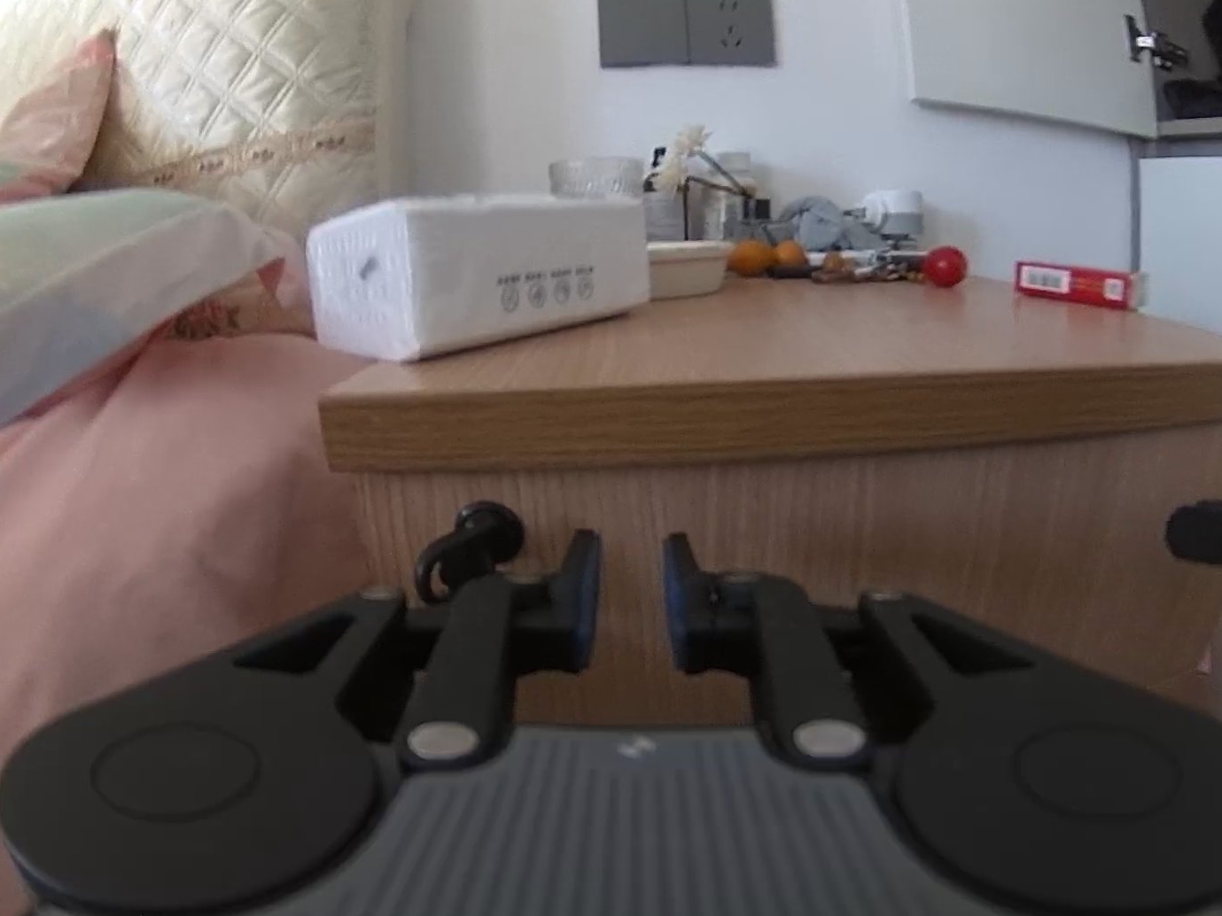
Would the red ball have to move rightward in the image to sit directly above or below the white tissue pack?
No

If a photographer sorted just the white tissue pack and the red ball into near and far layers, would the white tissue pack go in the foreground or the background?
The foreground

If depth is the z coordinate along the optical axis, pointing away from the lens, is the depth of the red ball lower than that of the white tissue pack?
No

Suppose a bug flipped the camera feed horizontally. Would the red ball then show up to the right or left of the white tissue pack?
Left

